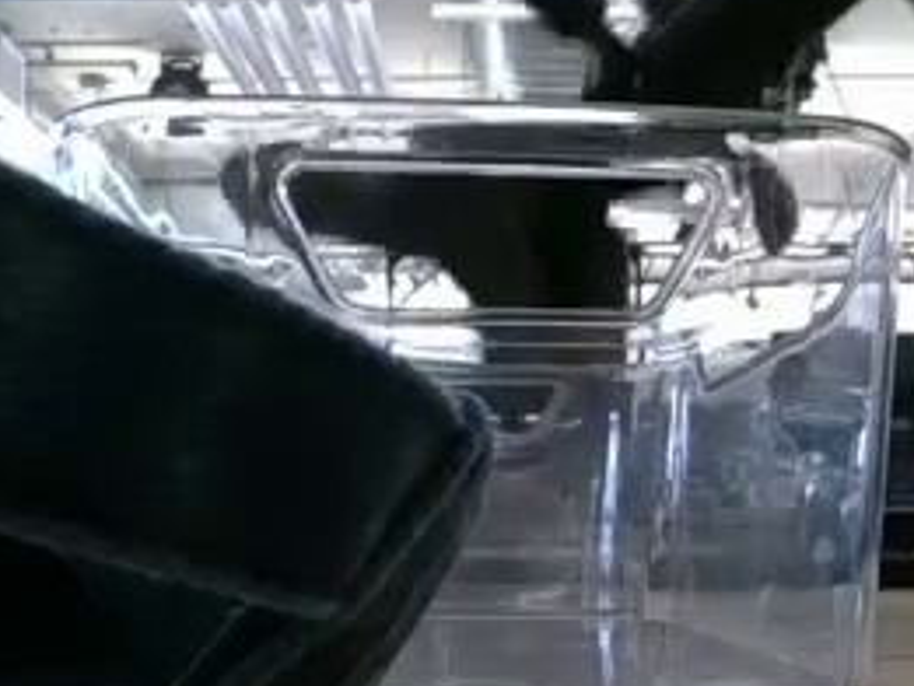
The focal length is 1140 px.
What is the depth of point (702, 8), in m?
0.545
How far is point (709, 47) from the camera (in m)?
0.543
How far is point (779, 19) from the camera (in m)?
0.532
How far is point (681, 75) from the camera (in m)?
0.551
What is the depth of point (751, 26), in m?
0.534
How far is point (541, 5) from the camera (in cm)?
53.6
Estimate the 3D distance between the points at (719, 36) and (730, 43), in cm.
0.6
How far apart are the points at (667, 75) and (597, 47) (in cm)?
4.3
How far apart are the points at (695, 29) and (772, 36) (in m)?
0.036
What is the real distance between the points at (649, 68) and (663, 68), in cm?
0.7
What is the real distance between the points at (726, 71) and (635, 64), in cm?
4.9
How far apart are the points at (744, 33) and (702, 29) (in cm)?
2.0
